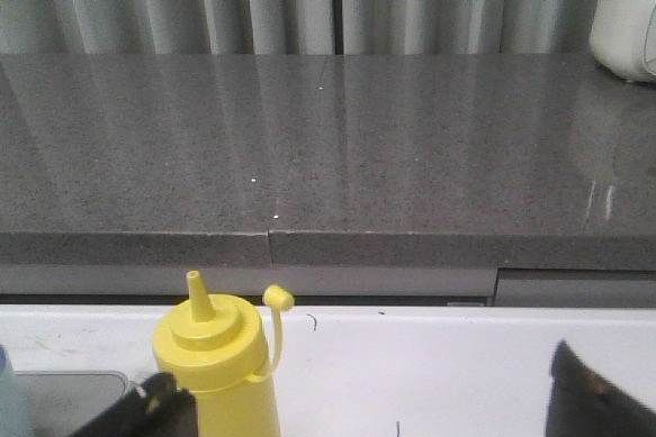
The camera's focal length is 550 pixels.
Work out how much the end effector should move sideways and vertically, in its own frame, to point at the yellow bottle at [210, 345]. left 0.081 meters, down 0.076 meters
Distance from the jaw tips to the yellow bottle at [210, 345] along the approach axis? 0.161 meters
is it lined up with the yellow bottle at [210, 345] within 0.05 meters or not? nope
